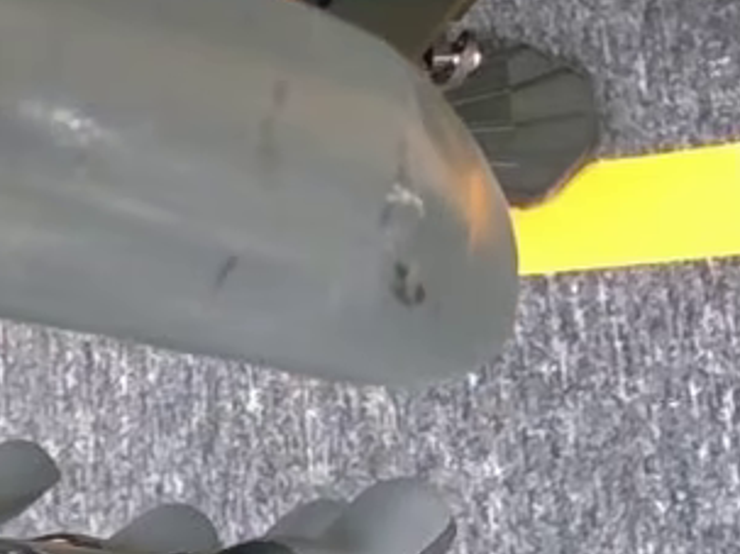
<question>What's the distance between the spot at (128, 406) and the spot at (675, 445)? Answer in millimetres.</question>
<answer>308 mm.</answer>
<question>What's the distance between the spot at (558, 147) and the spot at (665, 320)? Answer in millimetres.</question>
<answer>102 mm.</answer>
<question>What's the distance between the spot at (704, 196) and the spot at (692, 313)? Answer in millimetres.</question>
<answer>59 mm.</answer>
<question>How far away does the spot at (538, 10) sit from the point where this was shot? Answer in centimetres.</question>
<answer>61.3 cm.</answer>
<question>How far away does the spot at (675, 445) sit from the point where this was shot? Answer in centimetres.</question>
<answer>57.6 cm.</answer>
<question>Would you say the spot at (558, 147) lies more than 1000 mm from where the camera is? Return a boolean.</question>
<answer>False</answer>
